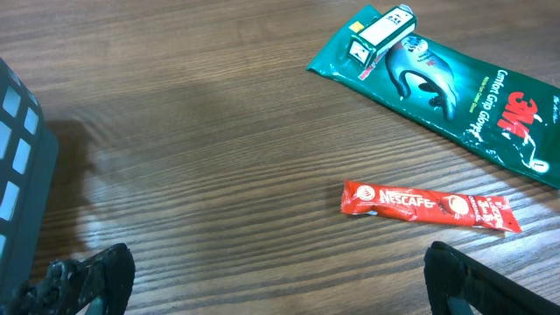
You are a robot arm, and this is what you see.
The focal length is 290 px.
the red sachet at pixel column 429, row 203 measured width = 0.029 m
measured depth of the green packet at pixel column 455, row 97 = 0.304 m
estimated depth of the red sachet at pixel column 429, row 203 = 0.248 m
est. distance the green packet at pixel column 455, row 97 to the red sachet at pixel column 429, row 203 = 0.133 m
